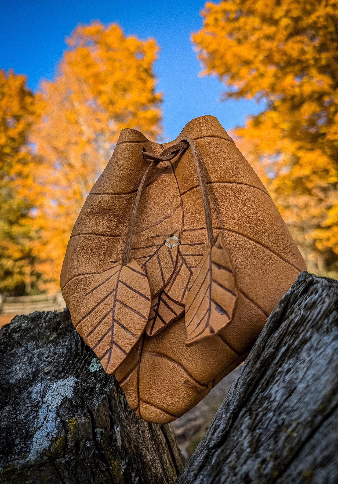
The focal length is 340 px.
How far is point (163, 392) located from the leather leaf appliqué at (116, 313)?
49 millimetres
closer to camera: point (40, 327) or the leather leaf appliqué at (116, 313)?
The leather leaf appliqué at (116, 313)
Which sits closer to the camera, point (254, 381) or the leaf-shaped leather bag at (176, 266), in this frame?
Point (254, 381)
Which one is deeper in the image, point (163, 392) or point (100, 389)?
Point (100, 389)
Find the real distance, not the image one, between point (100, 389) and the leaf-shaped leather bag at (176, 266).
97 millimetres
